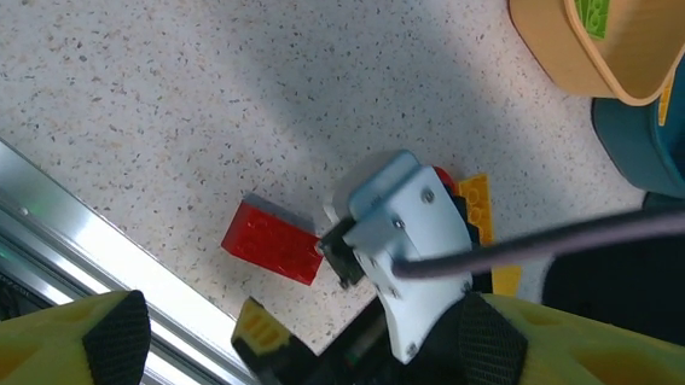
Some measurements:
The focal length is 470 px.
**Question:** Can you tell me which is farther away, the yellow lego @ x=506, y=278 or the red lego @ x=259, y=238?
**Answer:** the yellow lego

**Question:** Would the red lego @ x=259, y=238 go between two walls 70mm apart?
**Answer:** yes

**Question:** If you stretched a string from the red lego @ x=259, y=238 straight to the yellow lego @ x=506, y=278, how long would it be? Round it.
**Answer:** approximately 9in

